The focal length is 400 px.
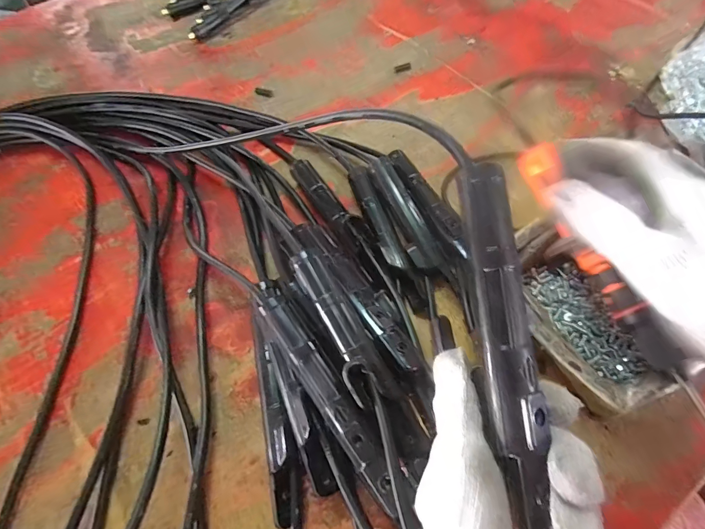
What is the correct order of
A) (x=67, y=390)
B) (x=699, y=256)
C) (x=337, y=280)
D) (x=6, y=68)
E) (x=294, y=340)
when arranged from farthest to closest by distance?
(x=6, y=68) > (x=67, y=390) > (x=337, y=280) > (x=294, y=340) > (x=699, y=256)

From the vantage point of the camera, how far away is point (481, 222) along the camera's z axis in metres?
0.214

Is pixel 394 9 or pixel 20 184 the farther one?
pixel 394 9

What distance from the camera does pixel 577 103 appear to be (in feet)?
1.701

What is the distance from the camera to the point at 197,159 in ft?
1.757

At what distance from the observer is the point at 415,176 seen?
46.4 centimetres

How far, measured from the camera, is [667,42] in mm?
554

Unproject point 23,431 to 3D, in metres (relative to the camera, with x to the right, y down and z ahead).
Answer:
(-0.310, 0.159, 0.419)

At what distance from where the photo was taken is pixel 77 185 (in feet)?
1.910

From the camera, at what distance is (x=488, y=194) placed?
0.702 feet

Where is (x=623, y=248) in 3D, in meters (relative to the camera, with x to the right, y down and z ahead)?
(0.144, -0.008, 0.194)

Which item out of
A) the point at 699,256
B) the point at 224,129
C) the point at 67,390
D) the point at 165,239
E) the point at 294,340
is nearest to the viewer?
the point at 699,256

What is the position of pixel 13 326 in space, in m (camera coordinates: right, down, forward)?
(-0.364, 0.067, 0.479)

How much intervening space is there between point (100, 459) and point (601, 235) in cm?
43.9

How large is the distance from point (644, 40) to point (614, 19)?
0.067 meters

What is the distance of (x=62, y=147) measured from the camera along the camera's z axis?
58.7 centimetres

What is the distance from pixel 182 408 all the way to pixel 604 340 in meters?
0.399

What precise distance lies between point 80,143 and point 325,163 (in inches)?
13.37

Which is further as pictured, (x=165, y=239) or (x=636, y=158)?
(x=165, y=239)

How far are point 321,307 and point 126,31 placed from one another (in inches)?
28.01

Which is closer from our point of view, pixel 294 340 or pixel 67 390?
pixel 294 340

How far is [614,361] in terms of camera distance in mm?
333

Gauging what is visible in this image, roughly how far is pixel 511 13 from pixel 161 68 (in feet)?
1.927
